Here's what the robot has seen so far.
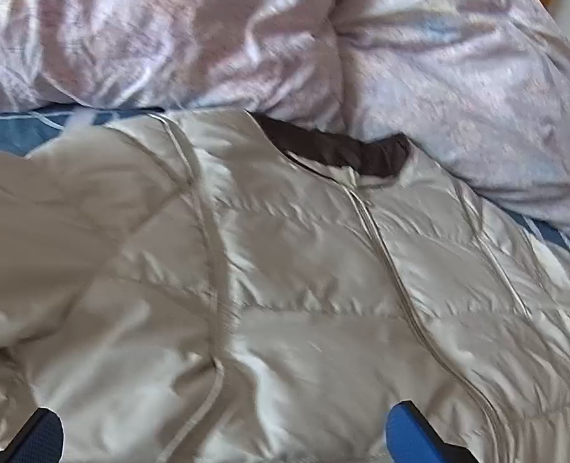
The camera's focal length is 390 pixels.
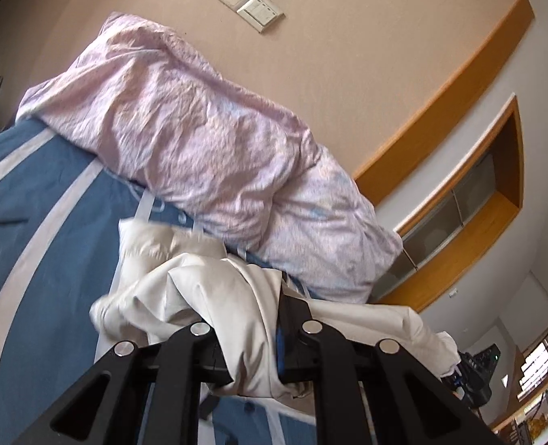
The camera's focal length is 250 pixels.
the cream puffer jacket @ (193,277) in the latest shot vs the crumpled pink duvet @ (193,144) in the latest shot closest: the cream puffer jacket
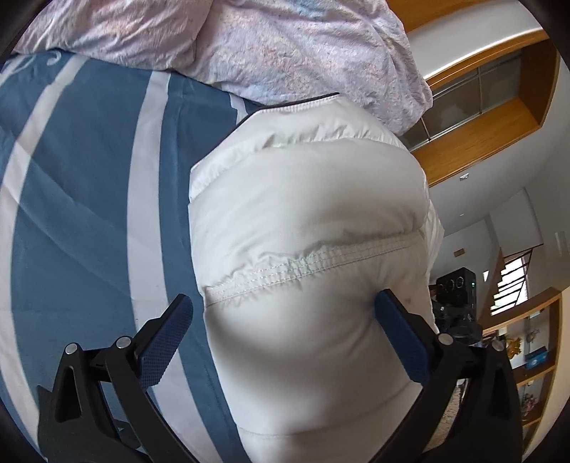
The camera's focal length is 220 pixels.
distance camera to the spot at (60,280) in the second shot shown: 20.8 centimetres
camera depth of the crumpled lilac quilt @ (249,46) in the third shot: 21.6 centimetres
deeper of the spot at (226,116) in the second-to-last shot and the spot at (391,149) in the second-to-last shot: the spot at (391,149) in the second-to-last shot
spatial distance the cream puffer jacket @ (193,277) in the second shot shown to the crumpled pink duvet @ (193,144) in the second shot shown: 42.7 centimetres
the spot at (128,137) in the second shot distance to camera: 38.0 centimetres
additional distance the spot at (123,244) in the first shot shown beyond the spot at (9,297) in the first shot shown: 6.7 centimetres
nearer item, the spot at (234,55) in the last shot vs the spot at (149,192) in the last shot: the spot at (149,192) in the last shot
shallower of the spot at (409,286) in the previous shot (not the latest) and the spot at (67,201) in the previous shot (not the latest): the spot at (67,201) in the previous shot (not the latest)
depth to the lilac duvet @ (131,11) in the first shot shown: 31.7 centimetres
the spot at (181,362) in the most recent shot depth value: 12.6 centimetres
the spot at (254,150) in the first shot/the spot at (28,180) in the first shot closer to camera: the spot at (28,180) in the first shot
